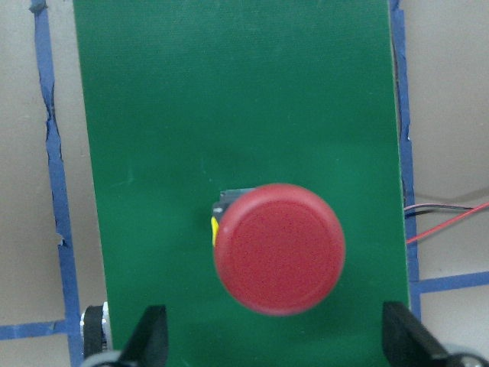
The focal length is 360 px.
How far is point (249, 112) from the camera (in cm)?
16.9
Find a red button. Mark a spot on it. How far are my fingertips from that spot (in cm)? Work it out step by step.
Where the fingertips would meet: pixel (272, 311), depth: about 16.0 cm
Red button: pixel (279, 250), depth: about 13.0 cm
Forward = object depth - fingertip depth = 13.0 - 16.0 = -3.0 cm
Right of the fingertips: about 0.0 cm
Down from the fingertips: about -3.3 cm
Total distance = sqrt(forward^2 + right^2 + down^2) = sqrt((-3.0)^2 + 0.0^2 + (-3.3)^2) = 4.5 cm
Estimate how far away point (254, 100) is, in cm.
16.9
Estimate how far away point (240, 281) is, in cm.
13.1
